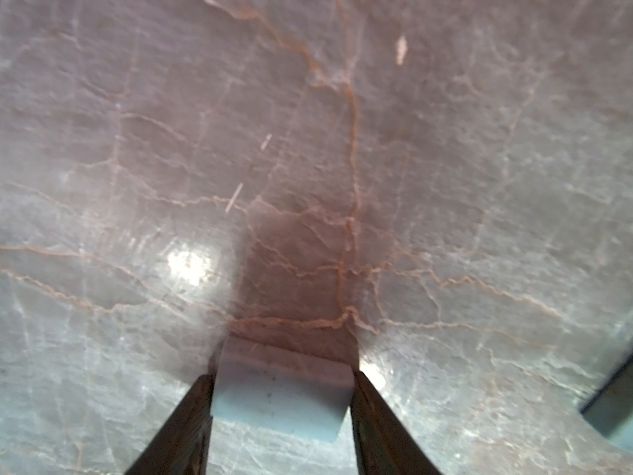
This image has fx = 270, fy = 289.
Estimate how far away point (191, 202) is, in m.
0.081
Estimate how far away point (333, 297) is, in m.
0.088
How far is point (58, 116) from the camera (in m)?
0.076
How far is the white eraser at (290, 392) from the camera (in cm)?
8.8
